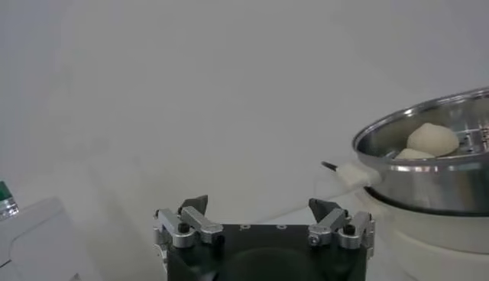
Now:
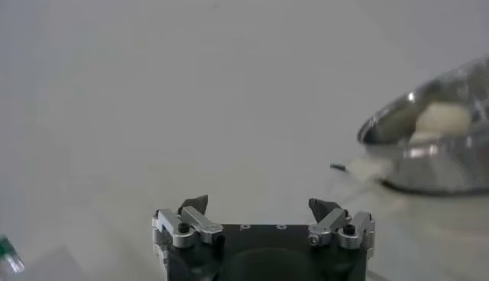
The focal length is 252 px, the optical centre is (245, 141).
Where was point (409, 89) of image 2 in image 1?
[408, 106]
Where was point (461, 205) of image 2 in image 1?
[433, 221]
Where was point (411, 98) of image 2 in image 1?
[408, 112]
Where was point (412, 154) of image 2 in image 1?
[399, 169]
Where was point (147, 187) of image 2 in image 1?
[142, 158]
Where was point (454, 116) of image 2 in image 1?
[444, 137]
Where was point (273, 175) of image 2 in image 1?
[265, 164]
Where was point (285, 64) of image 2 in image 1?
[294, 59]
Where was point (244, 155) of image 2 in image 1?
[241, 141]
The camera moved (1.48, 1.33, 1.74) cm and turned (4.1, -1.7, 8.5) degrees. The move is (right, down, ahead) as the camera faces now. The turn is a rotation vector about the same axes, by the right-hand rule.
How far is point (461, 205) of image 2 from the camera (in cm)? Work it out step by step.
In image 1: (433, 221)
Lens distortion: small
With the camera's turn undone = (433, 221) rotated by (-4.1, 1.7, -8.5) degrees = (461, 213)
Parallax in y = 213 - 205 = 8 px, too small to triangulate
Depth by eye ~ 28.9 cm
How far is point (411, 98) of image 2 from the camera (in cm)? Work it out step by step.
In image 1: (408, 112)
Lens distortion: small
With the camera's turn undone = (408, 112) rotated by (-4.1, 1.7, -8.5) degrees = (412, 105)
Parallax in y = 105 - 98 = 7 px, too small to triangulate
Depth by eye ~ 48.0 cm
